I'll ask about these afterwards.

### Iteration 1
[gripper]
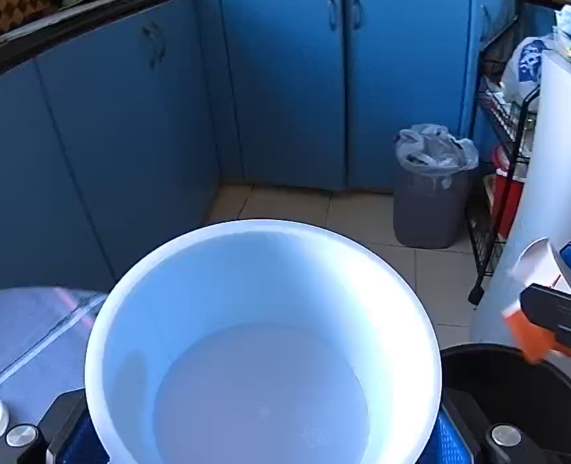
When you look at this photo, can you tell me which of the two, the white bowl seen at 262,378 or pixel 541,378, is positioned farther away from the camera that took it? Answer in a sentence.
Between the white bowl seen at 262,378 and pixel 541,378, the more distant from the lens is pixel 541,378.
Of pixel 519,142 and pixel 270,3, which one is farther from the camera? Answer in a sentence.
Measured from the camera, the farther of pixel 270,3 and pixel 519,142 is pixel 270,3.

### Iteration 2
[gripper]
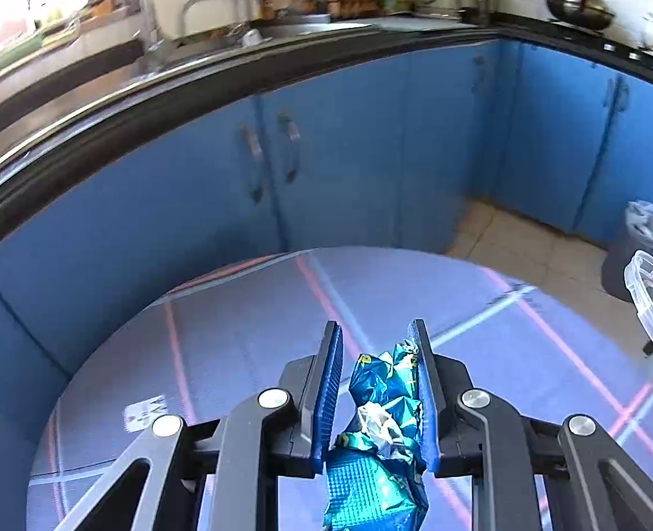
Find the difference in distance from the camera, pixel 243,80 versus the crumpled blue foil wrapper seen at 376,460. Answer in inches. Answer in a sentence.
The difference in camera distance, pixel 243,80 minus the crumpled blue foil wrapper seen at 376,460, is 11.0 inches.
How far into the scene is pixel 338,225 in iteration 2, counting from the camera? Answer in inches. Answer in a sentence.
Looking through the camera, pixel 338,225 in iteration 2 is about 25.4 inches away.
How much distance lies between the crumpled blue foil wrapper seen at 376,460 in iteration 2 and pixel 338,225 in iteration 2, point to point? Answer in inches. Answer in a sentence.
Going straight from the crumpled blue foil wrapper seen at 376,460 in iteration 2 to pixel 338,225 in iteration 2 covers 22.6 inches.
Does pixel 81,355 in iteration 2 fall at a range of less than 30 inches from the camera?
yes
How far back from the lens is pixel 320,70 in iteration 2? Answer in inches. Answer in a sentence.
From the look of it, pixel 320,70 in iteration 2 is 17.6 inches from the camera.
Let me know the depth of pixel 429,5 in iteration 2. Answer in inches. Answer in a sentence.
The scene depth at pixel 429,5 in iteration 2 is 41.5 inches.
